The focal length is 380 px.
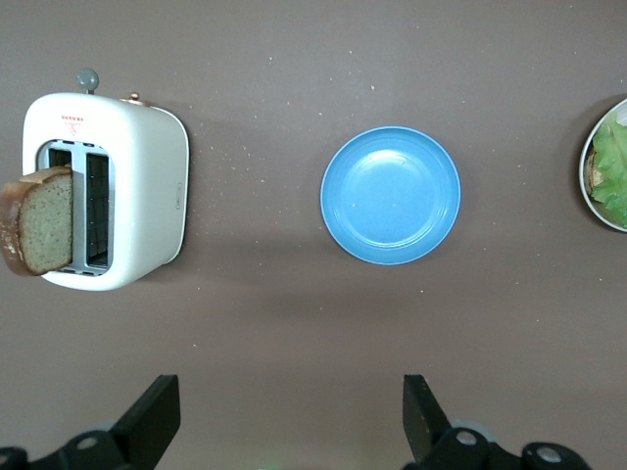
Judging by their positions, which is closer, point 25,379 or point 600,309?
point 600,309

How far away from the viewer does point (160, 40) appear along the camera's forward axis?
532 millimetres

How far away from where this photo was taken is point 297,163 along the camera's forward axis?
1.839 feet

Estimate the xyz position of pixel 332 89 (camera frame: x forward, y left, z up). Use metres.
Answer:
(0.537, -0.022, 0.213)

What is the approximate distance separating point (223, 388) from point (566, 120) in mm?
674

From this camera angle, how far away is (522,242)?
57.3cm

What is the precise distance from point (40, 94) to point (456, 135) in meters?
0.609

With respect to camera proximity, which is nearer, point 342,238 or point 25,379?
point 342,238

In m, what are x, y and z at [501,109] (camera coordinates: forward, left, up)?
(0.535, -0.262, 0.185)

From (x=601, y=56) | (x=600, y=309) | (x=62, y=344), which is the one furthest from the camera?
(x=62, y=344)

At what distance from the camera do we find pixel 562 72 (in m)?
0.522

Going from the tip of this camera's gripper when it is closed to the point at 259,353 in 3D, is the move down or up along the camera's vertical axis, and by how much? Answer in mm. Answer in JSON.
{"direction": "down", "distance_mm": 127}

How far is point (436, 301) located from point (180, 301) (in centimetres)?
40.9

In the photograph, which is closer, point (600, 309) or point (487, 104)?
point (487, 104)

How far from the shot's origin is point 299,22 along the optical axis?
52.1cm

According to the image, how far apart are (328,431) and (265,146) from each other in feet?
1.600

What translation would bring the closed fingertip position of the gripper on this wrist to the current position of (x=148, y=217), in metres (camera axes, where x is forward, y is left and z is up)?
(0.288, 0.191, 0.088)

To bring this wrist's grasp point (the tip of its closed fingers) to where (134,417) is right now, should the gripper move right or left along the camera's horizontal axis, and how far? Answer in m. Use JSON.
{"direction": "left", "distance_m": 0.046}

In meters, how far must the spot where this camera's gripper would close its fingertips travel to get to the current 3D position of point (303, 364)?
0.486

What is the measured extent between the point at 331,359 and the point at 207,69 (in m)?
0.485

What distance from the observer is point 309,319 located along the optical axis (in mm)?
611

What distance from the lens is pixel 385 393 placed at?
24.92 inches

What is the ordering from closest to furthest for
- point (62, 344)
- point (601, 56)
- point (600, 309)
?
point (601, 56)
point (600, 309)
point (62, 344)

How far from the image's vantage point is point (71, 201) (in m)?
0.422

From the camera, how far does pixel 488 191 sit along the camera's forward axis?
1.835 ft

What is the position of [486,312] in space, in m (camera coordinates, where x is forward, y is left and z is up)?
(0.598, -0.269, -0.116)

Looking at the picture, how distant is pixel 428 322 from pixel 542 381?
21.8 centimetres
